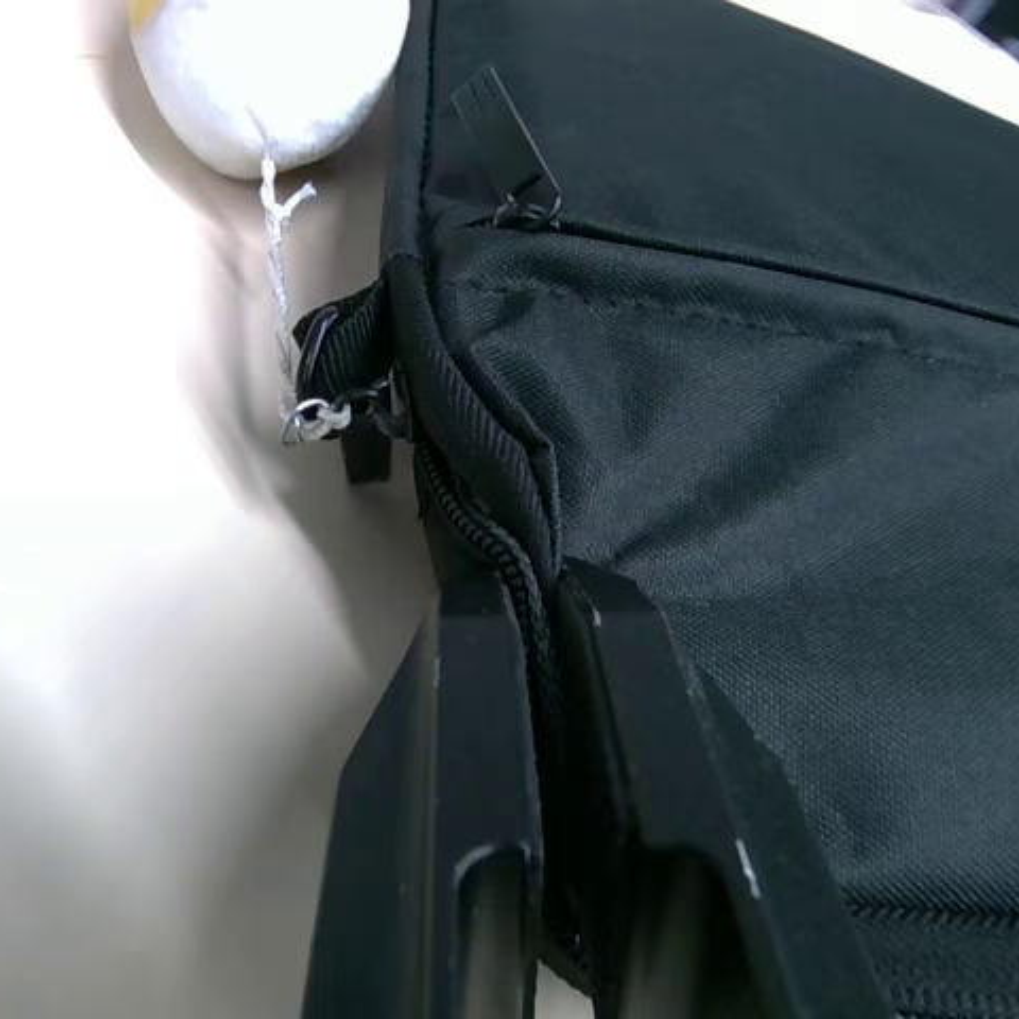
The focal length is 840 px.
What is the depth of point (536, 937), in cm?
6.1
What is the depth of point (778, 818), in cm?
6.2
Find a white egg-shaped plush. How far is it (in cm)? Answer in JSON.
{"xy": [251, 79], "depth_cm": 15.4}
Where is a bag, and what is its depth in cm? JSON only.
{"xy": [795, 376], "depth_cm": 13.2}
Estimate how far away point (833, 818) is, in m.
0.097
